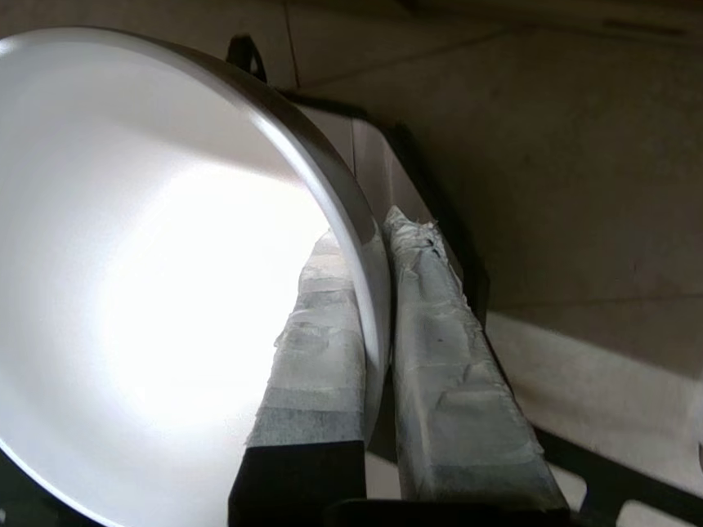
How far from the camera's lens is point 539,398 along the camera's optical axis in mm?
692

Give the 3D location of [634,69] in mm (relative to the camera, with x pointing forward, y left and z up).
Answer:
(590, -313, 214)

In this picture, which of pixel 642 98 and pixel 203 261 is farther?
pixel 642 98

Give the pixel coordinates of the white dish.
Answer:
(73, 279)

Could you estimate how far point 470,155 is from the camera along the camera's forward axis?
673mm

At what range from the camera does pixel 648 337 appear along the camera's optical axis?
633mm

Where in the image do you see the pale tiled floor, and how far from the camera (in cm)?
[623, 173], 61.3 cm

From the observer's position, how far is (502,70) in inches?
25.27

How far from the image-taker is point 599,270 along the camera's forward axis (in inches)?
25.19

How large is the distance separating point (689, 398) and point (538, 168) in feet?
1.061

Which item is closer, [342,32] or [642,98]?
[642,98]

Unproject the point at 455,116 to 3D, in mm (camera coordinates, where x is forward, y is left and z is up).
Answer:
(672, -131, 186)

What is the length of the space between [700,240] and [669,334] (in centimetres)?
11.4

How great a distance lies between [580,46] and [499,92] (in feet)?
0.327

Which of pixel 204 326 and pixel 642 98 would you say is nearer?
pixel 204 326

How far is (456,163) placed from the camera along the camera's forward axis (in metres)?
0.681

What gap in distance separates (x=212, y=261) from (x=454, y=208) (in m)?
0.567

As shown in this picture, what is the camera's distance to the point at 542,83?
627mm

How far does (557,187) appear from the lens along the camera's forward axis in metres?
0.642
